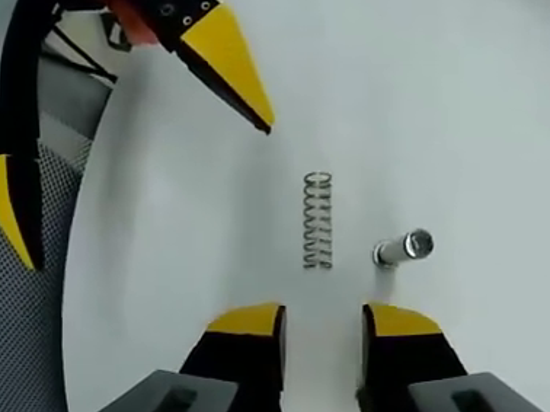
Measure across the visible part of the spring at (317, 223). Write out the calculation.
True size ~ 5.5 cm
Opposite edges: (317, 172), (317, 268)
Size in pixels = 268 - 172 = 96 px
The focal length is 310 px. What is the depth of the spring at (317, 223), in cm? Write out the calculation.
Depth = focal length * true size / size in pixels = 310 * 5.5 / 96 = 17.8 cm
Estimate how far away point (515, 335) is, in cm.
14.3
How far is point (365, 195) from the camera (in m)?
0.18
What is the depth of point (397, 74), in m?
0.21
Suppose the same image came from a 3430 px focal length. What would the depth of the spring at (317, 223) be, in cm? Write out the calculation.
Depth = focal length * true size / size in pixels = 3430 * 5.5 / 96 = 196.5 cm
